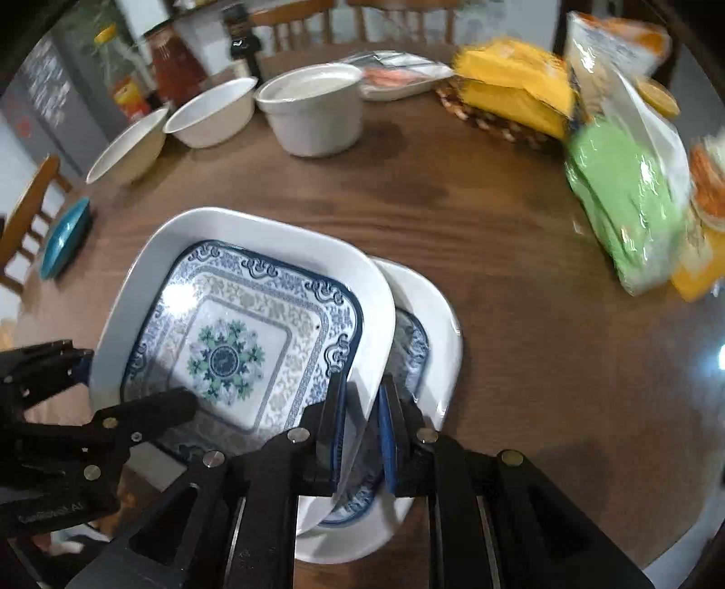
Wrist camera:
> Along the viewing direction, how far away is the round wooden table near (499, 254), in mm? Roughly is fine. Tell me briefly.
164mm from the camera.
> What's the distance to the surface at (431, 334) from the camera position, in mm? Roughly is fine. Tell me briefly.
Approximately 135mm.
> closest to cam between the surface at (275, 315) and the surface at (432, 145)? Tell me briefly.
The surface at (275, 315), by the look of it.
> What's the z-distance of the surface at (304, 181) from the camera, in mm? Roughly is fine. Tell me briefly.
Its depth is about 202mm.
